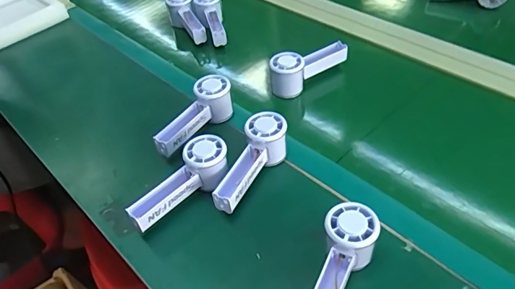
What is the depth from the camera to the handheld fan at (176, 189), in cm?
55.9
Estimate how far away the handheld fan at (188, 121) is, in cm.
64.7
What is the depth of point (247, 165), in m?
0.54
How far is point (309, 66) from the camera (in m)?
0.71
